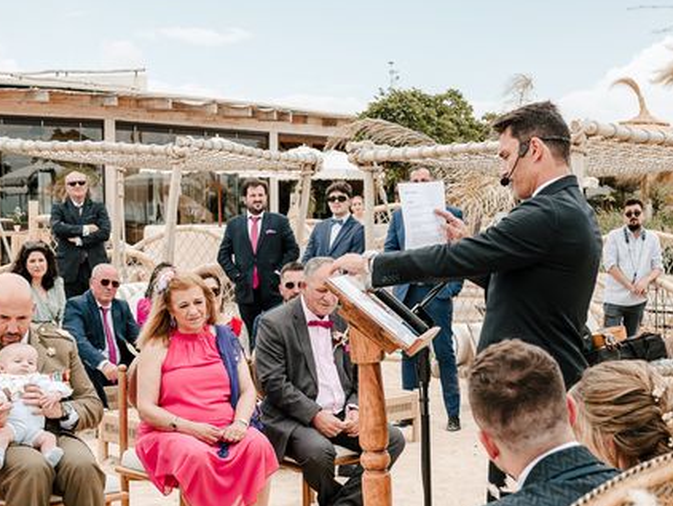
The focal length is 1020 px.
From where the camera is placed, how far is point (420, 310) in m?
3.68

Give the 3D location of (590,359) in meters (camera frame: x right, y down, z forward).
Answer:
(1.05, 0.44, 4.21)

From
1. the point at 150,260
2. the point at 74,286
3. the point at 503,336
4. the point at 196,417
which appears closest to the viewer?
the point at 503,336

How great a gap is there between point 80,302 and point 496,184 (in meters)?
10.4

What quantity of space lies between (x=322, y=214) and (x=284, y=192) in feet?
3.93

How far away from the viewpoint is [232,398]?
544 centimetres

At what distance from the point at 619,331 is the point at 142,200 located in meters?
14.9

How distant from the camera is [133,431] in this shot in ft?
19.9

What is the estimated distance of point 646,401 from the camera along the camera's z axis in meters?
2.64

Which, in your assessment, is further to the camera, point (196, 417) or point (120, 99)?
point (120, 99)

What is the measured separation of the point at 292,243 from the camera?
914 cm

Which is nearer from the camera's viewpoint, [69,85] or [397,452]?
[397,452]

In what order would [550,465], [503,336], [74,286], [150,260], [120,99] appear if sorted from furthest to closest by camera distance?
[120,99]
[150,260]
[74,286]
[503,336]
[550,465]

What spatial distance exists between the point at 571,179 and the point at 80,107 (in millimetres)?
17277

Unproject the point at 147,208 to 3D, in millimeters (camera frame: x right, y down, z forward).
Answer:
(-3951, -932, 21315)

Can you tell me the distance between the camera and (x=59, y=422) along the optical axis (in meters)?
4.65

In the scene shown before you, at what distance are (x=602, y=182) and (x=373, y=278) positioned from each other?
21.1 metres

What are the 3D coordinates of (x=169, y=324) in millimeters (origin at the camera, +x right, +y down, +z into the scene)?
(-886, 381, 5397)

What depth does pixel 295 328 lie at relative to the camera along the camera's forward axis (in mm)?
5742

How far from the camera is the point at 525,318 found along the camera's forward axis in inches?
132

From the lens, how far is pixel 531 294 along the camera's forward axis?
3.34 m

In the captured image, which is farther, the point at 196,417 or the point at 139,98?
the point at 139,98

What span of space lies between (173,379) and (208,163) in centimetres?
569
